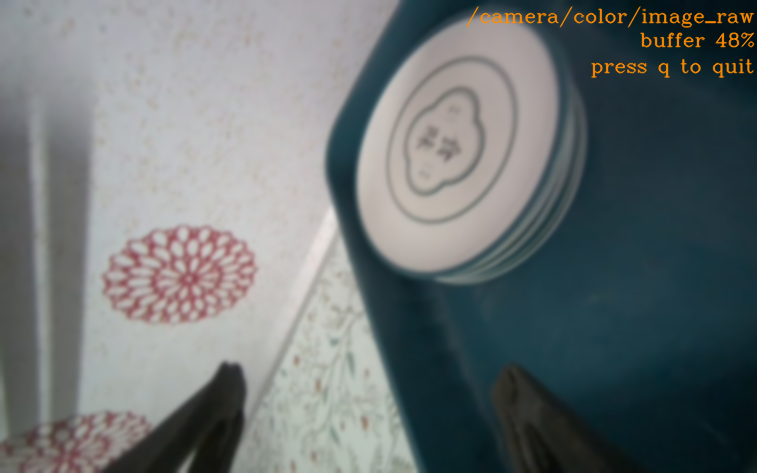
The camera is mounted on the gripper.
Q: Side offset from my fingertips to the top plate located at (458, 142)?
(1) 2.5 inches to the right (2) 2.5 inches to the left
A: 1
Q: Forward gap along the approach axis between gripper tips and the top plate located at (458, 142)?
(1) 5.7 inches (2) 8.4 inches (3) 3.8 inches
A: 1
